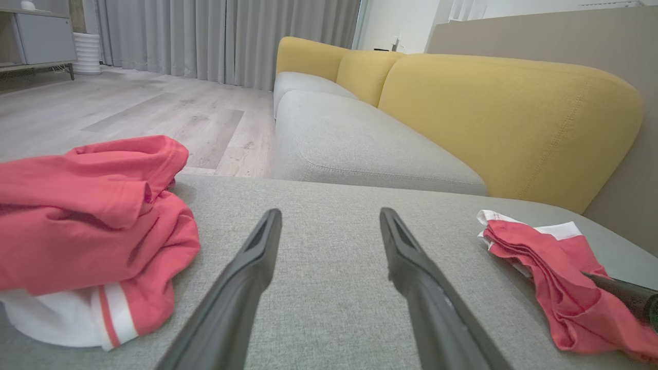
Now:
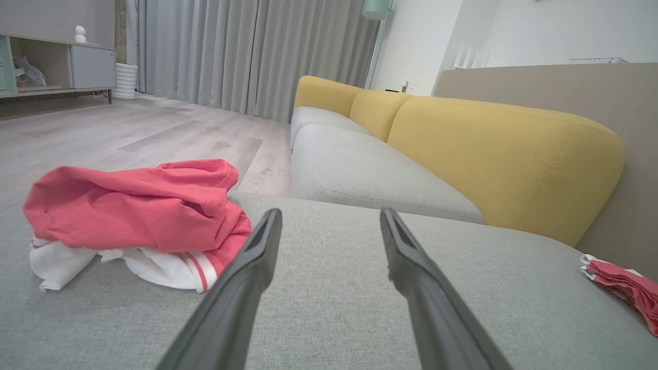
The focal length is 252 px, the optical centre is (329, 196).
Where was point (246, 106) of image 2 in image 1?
[224, 74]
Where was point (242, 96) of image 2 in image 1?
[219, 64]
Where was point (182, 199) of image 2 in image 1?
[60, 208]
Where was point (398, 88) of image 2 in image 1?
[388, 47]
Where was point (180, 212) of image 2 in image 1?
[50, 233]
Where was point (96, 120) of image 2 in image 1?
[57, 99]
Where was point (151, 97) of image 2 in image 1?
[119, 70]
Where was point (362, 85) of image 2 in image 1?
[348, 45]
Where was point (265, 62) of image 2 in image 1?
[241, 24]
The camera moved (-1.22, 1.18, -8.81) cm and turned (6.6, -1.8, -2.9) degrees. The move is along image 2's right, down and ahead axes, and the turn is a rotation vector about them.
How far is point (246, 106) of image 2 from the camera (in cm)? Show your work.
Match in image 1: (224, 74)
Lens distortion: small
Without the rotation = (224, 74) rotated by (-6.6, 1.8, 2.9) degrees = (243, 105)
Disparity in x = 243 − 246 = -3 px, too small to triangulate
Depth ≈ 341.1 cm
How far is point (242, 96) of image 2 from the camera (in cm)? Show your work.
Match in image 1: (219, 64)
Lens distortion: small
Without the rotation = (219, 64) rotated by (-6.6, 1.8, 2.9) degrees = (239, 96)
Disparity in x = 239 − 242 = -3 px, too small to triangulate
Depth ≈ 334.1 cm
